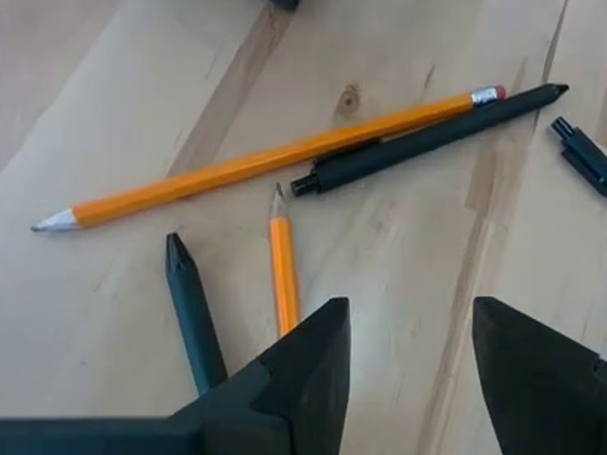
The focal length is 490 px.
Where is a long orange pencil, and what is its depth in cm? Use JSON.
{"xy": [87, 214], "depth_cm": 15.0}
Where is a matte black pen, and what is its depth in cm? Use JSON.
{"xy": [201, 339], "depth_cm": 15.0}
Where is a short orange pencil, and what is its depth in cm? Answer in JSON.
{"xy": [280, 226], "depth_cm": 16.9}
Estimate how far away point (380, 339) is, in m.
0.174
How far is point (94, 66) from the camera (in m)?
0.168
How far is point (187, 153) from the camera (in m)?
0.170
